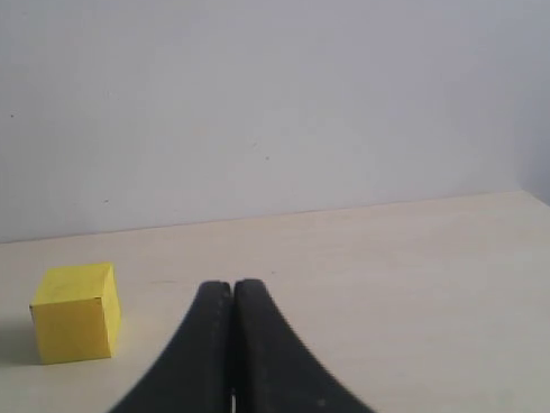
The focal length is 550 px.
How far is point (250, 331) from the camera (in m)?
0.093
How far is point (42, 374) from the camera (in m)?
0.428
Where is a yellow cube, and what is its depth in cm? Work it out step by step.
Position in the image: (75, 304)
Edges: (70, 266), (81, 359)
Size in the image = √((81 − 70)² + (359 − 266)²) = 94 px
Real size ≈ 7.7 cm
Distance from the camera = focal length × real size ÷ size in the image = 550 × 7.7 ÷ 94 = 45.1 cm
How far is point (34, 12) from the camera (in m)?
0.610
